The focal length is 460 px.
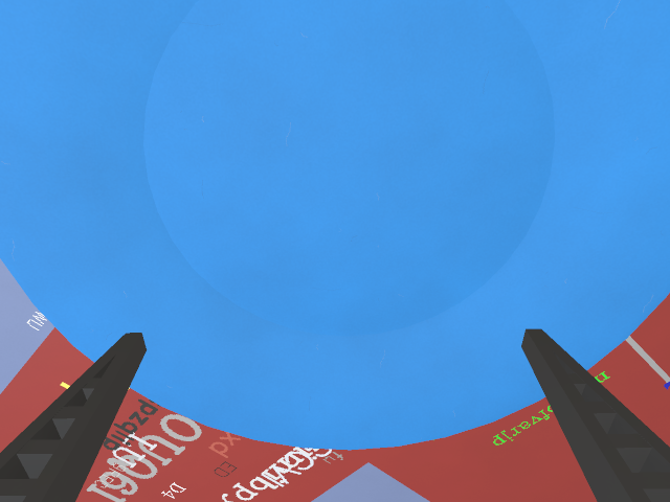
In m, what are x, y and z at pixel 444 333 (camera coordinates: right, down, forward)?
(0.043, 0.032, 0.181)

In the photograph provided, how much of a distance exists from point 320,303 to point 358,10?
10.1cm

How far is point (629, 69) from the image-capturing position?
13.1cm

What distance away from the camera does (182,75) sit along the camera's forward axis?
138 millimetres

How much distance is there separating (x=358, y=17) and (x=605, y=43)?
70mm

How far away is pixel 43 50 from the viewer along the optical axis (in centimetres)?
12.6

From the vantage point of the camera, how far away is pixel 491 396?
185 millimetres

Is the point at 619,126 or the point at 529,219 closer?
the point at 619,126

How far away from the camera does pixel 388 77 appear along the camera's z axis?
0.14 meters

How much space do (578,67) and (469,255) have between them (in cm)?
6.8

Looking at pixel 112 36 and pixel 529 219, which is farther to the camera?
pixel 529 219

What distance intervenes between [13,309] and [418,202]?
164 mm

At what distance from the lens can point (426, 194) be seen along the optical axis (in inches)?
6.15

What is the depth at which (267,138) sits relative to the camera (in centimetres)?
14.7

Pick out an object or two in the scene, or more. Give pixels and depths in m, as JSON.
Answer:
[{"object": "plate", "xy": [337, 199], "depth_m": 0.157}]

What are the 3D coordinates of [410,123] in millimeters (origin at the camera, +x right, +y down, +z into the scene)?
(24, -40, 145)

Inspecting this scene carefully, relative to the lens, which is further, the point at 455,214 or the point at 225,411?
the point at 225,411

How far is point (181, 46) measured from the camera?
13.4 cm
